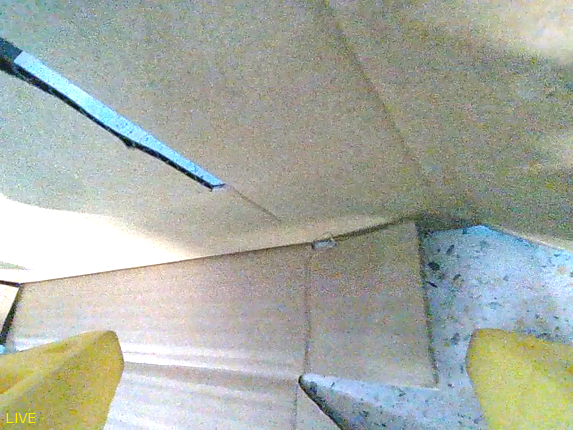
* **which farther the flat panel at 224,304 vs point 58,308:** Point 58,308
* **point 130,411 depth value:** 169 mm
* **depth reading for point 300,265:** 137 mm
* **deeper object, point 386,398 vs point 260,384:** Point 260,384
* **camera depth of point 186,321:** 165 mm
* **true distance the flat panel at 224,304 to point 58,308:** 157 mm
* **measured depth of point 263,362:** 135 mm
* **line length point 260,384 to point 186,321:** 51 mm
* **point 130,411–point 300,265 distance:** 116 mm
